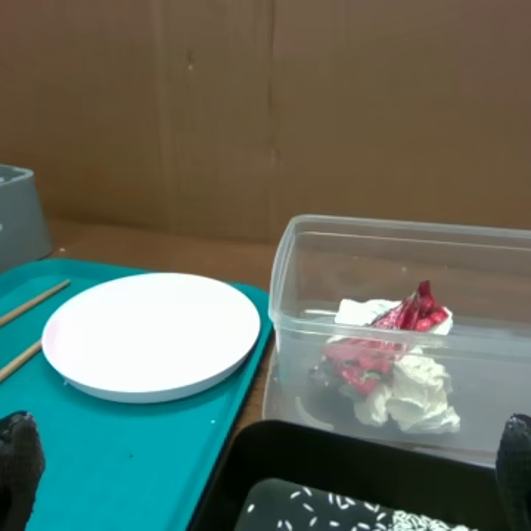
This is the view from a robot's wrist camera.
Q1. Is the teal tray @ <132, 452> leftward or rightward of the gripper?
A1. Left

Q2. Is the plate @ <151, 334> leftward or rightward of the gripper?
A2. Left

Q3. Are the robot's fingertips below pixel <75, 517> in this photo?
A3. No

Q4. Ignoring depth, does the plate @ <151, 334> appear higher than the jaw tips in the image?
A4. Yes

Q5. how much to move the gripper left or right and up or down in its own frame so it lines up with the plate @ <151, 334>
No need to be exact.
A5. Left: 0.11 metres / down: 0.17 metres

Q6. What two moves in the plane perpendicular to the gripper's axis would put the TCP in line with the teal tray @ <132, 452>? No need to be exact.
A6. Left: 0.09 metres / down: 0.18 metres

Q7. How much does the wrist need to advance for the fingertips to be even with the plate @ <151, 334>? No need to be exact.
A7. 0.30 metres

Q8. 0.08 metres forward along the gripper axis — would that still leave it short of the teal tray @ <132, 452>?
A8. Yes

